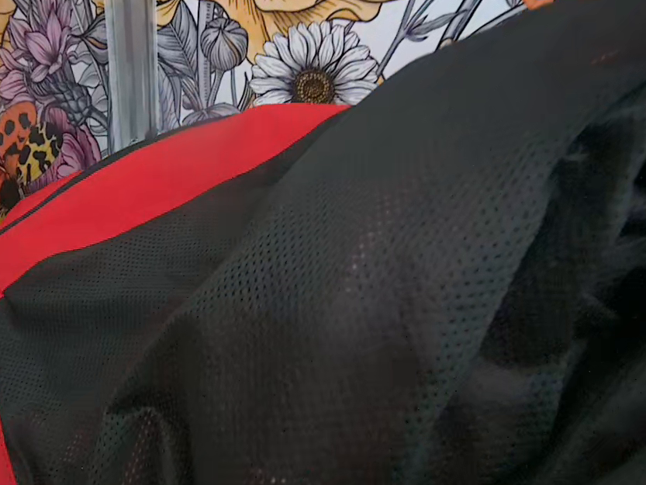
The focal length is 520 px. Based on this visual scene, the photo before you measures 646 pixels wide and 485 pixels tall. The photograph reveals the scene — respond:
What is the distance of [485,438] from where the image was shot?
170mm

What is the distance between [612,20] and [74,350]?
0.883ft

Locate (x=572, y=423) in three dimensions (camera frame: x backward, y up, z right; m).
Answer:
(-0.161, -0.047, 0.067)

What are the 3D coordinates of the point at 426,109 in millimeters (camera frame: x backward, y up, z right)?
(-183, 41, 32)

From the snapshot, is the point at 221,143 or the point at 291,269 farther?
the point at 221,143

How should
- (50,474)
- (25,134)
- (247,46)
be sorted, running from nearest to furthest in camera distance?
(50,474) → (25,134) → (247,46)

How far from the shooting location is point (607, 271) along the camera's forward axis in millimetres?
167

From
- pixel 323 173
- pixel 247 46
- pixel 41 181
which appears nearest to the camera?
pixel 323 173

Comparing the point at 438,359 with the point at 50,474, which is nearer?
the point at 438,359

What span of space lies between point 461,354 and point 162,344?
101 mm

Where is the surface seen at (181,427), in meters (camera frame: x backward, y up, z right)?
(-0.183, -0.063, -0.052)

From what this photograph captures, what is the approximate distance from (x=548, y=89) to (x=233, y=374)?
0.120m

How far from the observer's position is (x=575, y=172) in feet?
0.504

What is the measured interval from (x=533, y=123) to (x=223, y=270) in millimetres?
103

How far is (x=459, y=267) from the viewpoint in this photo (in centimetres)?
14.7

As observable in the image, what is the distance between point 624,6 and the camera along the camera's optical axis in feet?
0.616

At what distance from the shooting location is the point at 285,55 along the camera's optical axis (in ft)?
1.748

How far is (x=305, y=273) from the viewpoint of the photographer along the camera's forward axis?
6.37 inches

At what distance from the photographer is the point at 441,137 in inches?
6.60

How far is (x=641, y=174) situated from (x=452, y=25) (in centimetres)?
37.1

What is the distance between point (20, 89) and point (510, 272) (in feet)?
1.314

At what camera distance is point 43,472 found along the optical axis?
0.229 m

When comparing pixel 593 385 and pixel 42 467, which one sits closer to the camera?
pixel 593 385
